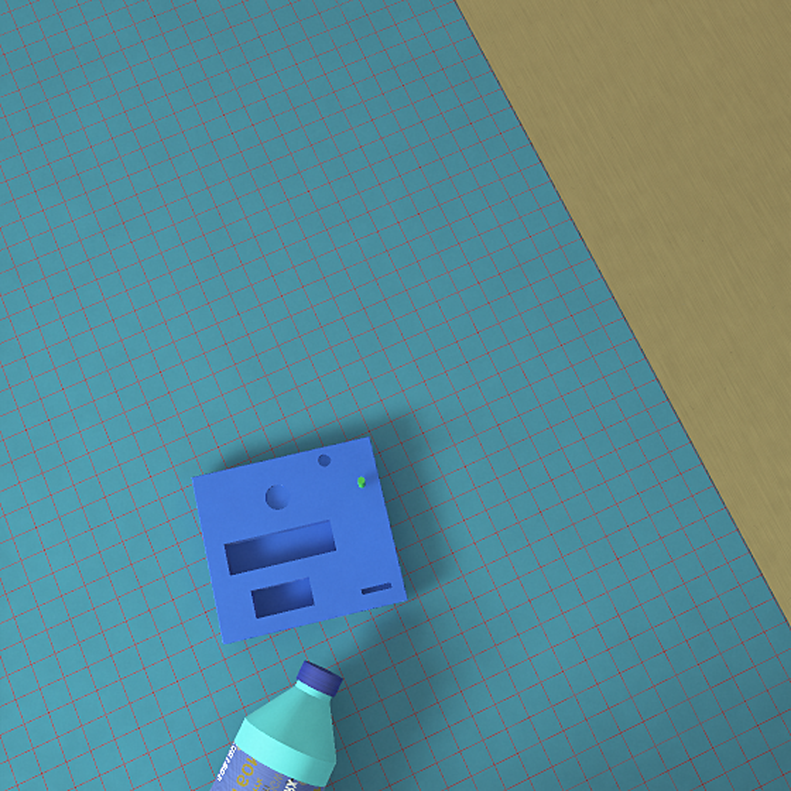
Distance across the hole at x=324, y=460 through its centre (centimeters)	1.0 centimetres
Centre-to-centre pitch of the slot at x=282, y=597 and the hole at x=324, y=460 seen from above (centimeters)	10.4 centimetres
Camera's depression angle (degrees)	77 deg
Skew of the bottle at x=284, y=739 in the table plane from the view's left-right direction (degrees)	65 deg
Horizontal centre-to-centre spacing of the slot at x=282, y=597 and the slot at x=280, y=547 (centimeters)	3.6 centimetres
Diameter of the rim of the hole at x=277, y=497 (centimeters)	1.9 centimetres
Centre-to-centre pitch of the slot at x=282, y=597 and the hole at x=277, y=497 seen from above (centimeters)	7.3 centimetres
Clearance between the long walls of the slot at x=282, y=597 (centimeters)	2.0 centimetres
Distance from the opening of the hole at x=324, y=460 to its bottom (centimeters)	0.4 centimetres
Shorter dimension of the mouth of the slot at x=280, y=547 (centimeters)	2.3 centimetres
